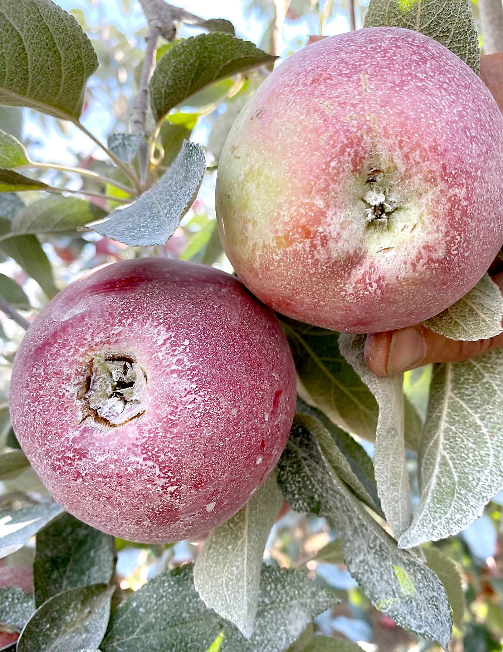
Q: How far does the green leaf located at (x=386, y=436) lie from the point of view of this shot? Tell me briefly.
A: The camera is 0.245 m from the green leaf located at (x=386, y=436).
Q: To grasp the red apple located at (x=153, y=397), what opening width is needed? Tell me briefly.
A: About 0.075 m across.
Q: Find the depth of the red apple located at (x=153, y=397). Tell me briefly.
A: Approximately 0.210 m.
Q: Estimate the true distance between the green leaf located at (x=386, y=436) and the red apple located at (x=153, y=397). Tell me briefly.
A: Approximately 0.076 m.
